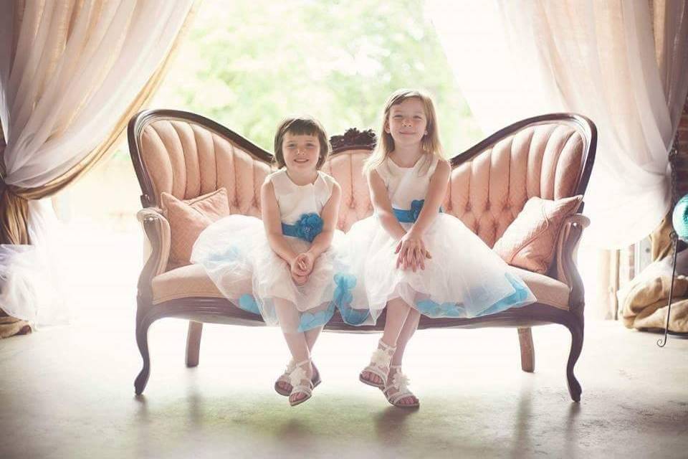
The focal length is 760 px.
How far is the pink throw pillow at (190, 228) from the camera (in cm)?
280.5
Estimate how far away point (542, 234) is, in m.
2.709
